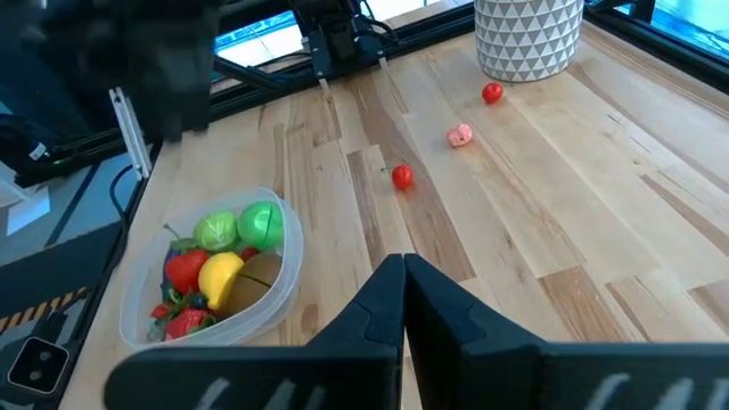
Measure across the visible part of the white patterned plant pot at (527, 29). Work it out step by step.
Actual size ≈ 12.6 cm
Opposite edges: (476, 41), (576, 41)
Size in the image = 576 − 476 = 100 px
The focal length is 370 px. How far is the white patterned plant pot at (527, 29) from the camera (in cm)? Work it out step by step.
Depth = focal length × actual size / size in the image = 370 × 12.6 / 100 = 46.6 cm
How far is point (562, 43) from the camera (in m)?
0.47
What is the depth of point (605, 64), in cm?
49.0
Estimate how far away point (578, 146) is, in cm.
39.9
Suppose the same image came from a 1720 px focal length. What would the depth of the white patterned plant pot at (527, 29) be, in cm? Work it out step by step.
Depth = focal length × actual size / size in the image = 1720 × 12.6 / 100 = 216.7 cm
